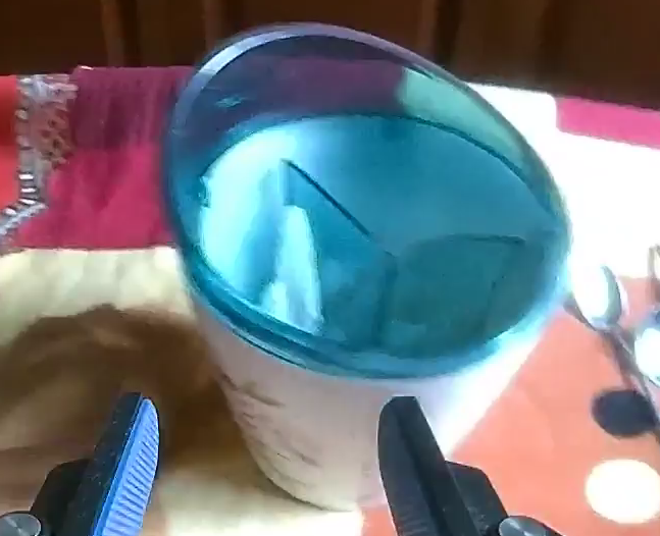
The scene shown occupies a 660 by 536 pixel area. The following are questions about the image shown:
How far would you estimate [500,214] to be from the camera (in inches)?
7.78

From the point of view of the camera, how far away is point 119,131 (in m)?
0.354

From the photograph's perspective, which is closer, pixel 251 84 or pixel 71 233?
pixel 251 84

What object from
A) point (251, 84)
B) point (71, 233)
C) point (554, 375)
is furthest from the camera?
point (71, 233)

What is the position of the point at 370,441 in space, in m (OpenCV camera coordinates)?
(0.012, 0.050, 0.177)

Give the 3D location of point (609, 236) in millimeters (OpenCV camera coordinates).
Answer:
(162, -18, 338)

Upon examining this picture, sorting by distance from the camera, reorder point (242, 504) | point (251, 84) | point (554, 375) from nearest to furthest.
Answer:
1. point (251, 84)
2. point (242, 504)
3. point (554, 375)

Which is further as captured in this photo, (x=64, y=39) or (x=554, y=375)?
(x=64, y=39)

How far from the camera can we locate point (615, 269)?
33.2cm

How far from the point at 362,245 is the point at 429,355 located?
0.224 feet

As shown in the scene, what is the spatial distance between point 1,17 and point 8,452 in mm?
698

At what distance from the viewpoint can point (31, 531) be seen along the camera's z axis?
0.075 meters

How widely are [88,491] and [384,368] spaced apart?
0.078 metres

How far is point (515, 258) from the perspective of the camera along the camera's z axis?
0.181 metres

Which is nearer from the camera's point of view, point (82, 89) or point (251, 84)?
point (251, 84)

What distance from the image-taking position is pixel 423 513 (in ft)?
0.296

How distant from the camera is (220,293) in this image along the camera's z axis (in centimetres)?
15.0

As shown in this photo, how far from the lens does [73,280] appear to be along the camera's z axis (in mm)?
309

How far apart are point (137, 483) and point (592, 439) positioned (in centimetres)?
22.4

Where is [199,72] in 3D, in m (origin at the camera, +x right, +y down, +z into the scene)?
(-0.038, -0.058, 0.178)

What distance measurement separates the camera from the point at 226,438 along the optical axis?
0.824ft

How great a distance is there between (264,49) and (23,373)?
187 millimetres

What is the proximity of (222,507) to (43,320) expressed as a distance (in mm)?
136
